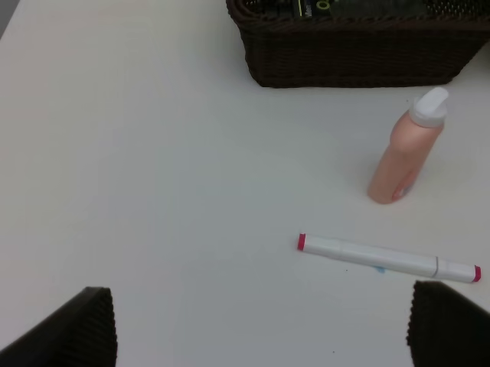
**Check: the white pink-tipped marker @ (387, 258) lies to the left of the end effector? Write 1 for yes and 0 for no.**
0

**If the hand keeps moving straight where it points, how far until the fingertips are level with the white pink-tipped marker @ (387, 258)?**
24.8 centimetres.

